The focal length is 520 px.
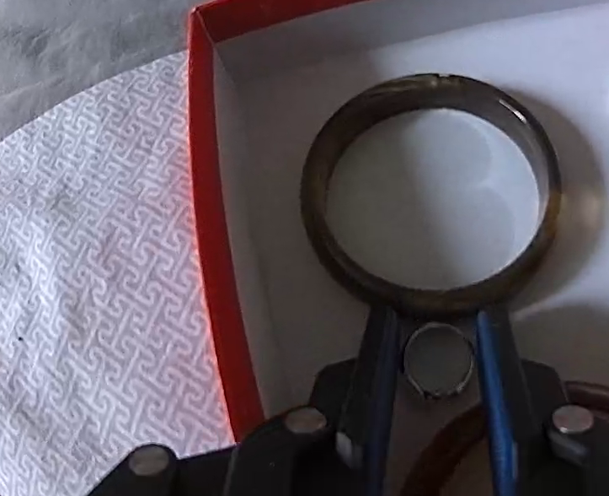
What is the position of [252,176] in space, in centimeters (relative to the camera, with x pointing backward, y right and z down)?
(-15.4, -1.6, -2.1)

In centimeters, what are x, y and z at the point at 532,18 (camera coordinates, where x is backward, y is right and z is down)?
(-16.1, 8.0, -8.4)

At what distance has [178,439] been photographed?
13.0cm

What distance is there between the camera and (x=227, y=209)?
130 millimetres

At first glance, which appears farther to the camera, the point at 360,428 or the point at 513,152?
the point at 513,152

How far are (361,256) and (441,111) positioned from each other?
5.4cm

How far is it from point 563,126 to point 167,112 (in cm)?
13.6

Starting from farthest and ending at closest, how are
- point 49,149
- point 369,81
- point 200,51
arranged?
point 49,149 > point 369,81 > point 200,51

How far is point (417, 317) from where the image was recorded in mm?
127

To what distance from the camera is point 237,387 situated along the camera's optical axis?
0.10 meters

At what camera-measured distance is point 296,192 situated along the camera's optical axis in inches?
5.92

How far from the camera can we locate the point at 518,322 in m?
0.12

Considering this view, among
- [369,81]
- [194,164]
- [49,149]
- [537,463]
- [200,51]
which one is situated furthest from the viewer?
[49,149]

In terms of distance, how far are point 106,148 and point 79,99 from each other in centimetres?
3.5

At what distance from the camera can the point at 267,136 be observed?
160 millimetres

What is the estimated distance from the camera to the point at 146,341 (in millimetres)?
144

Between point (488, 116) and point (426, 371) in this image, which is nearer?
point (426, 371)

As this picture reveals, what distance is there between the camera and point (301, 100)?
0.16 meters

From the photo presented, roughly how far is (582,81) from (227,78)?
0.390 feet

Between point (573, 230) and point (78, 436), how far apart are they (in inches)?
6.15

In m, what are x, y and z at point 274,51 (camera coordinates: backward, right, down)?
(-0.161, -0.012, -0.063)

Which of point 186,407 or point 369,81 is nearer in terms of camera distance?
point 186,407

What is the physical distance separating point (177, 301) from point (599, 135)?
13.8 cm
